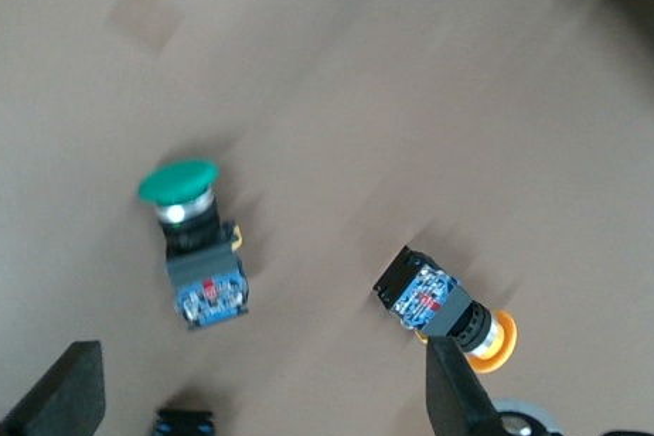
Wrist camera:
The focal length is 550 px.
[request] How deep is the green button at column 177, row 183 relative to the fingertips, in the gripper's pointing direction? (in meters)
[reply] 0.098 m.
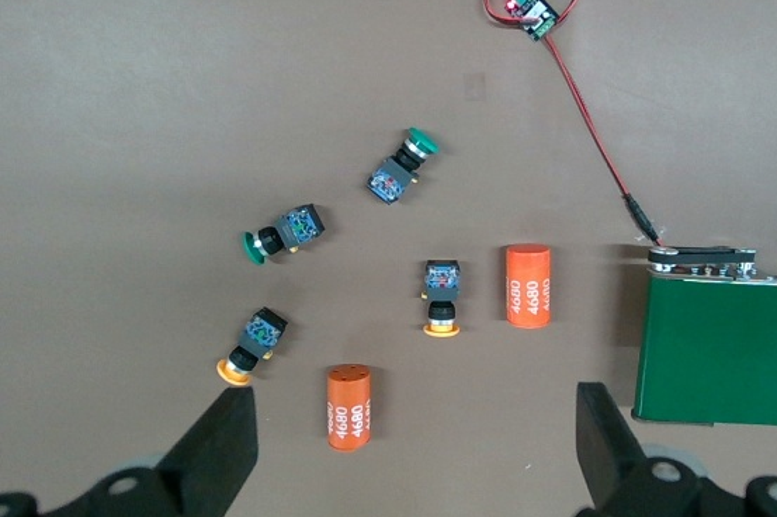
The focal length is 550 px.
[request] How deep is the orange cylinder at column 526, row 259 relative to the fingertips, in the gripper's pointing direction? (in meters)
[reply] 0.393 m.
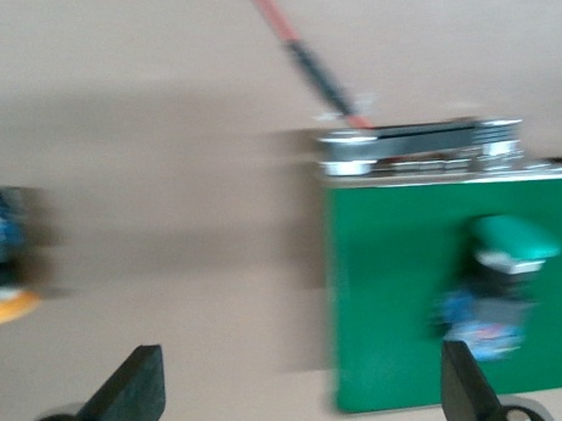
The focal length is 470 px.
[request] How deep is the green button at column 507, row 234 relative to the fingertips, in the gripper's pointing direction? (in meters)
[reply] 0.096 m.
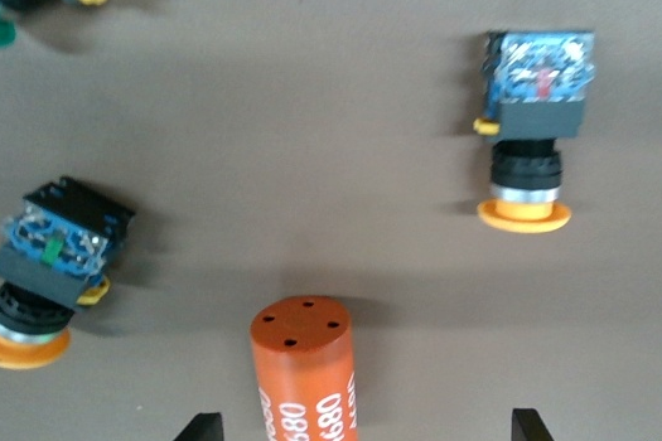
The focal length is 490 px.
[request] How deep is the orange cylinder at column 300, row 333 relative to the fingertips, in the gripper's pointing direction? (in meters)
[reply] 0.055 m.
